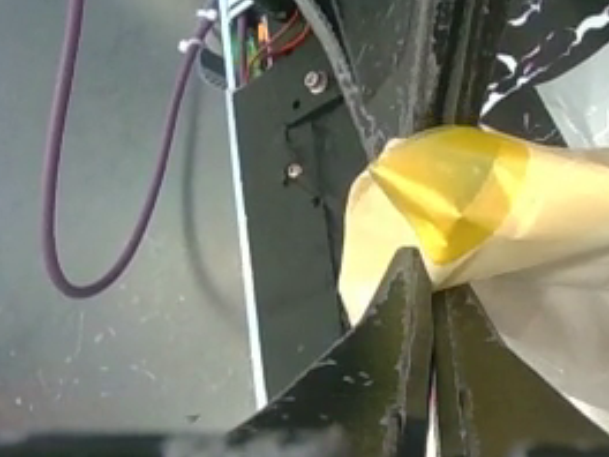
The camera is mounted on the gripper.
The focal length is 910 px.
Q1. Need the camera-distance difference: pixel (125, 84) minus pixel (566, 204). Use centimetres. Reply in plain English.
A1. Relative to pixel (566, 204), pixel (125, 84) is further back by 57.6 centimeters.

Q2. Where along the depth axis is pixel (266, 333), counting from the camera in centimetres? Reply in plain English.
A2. The camera is separated from pixel (266, 333) by 52.4 centimeters.

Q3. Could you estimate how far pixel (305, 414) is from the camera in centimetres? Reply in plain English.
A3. In this image, the depth of pixel (305, 414) is roughly 8.7 centimeters.

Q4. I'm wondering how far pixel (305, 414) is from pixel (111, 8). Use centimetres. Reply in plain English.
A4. Measured in 3D, the distance from pixel (111, 8) to pixel (305, 414) is 69.3 centimeters.

